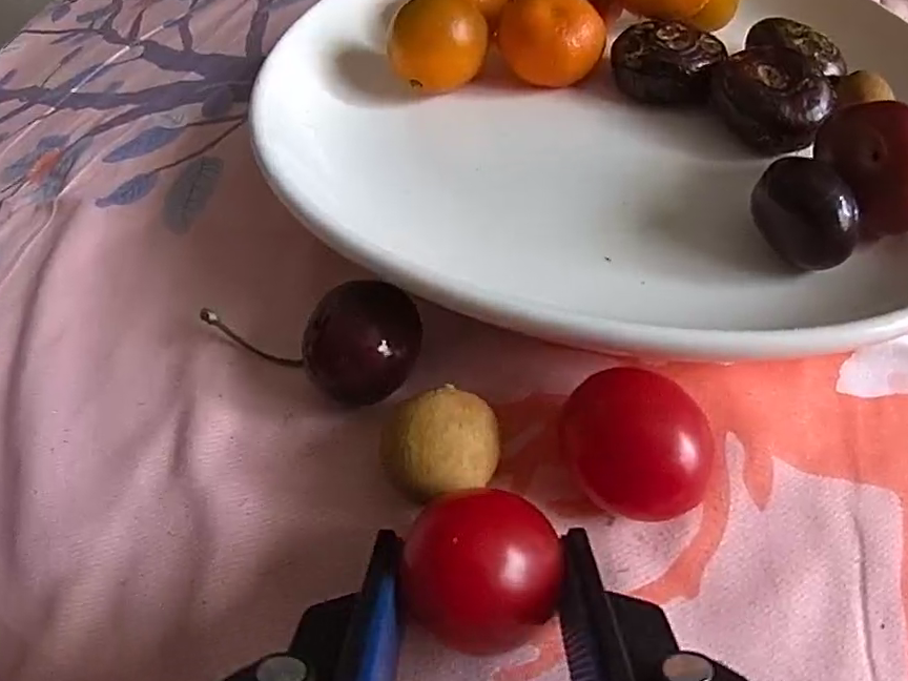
object width the red tomato near x=638, y=442 (centimetres): 3.0
the white plate near x=585, y=214 z distance from camera (centimetres): 17.5
